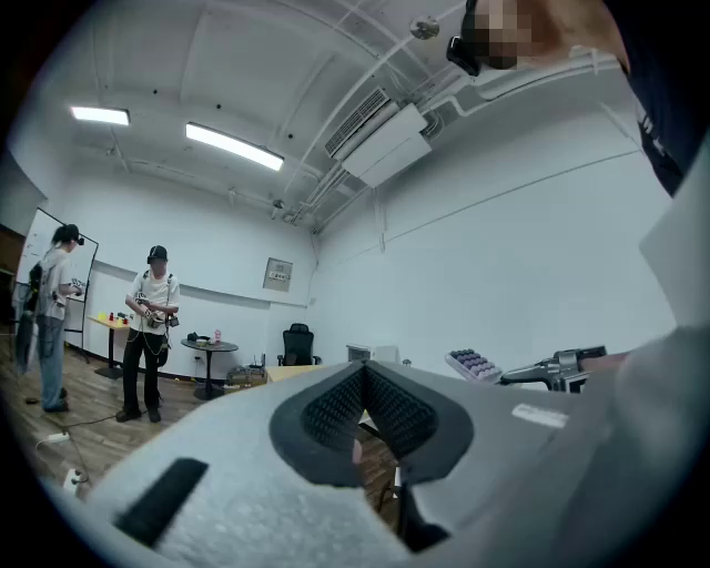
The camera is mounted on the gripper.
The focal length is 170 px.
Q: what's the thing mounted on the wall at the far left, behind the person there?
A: a whiteboard
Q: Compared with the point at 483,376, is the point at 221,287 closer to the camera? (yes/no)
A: No.
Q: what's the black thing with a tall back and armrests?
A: it's an office chair.
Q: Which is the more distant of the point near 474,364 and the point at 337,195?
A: The point at 337,195.
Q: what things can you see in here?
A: people, tables, an office chair, ceiling lights, a whiteboard, a gripper
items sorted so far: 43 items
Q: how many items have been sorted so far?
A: 43 items have been sorted so far.
